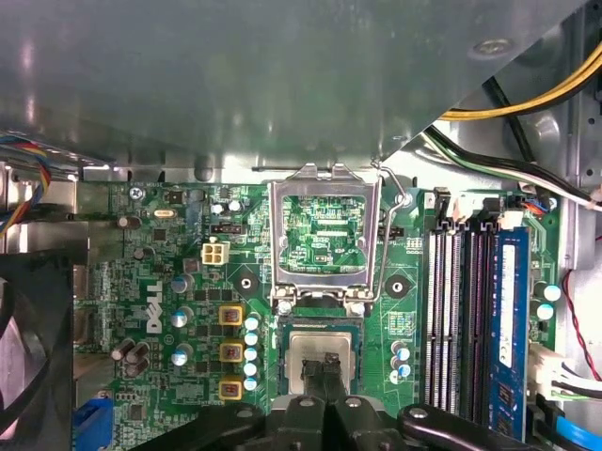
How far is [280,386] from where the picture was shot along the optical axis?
18.2cm

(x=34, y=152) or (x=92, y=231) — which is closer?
(x=34, y=152)

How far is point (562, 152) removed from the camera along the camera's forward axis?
0.631 feet

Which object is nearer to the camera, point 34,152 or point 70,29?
point 70,29

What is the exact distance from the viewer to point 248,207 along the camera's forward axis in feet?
0.607

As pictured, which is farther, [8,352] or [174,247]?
[174,247]

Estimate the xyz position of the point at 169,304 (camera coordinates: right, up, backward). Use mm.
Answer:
(-66, -38, -186)

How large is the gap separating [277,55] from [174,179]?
144 mm

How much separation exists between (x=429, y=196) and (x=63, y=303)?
0.163 m

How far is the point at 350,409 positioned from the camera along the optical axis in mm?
105

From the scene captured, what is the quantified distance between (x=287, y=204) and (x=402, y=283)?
6.9cm

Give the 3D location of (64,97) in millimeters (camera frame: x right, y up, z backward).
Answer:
(-55, 31, -85)

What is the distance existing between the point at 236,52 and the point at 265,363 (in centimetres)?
15.7

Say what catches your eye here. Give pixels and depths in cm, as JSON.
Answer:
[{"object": "green motherboard", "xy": [160, 272], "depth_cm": 18.6}, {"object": "socket", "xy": [279, 361], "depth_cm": 18.3}, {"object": "cpu", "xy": [310, 344], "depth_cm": 17.8}]

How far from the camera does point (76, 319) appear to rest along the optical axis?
0.597 feet

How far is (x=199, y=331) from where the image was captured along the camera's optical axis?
0.608 ft

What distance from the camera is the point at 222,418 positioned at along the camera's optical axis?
97mm

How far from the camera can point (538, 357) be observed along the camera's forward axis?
6.57 inches
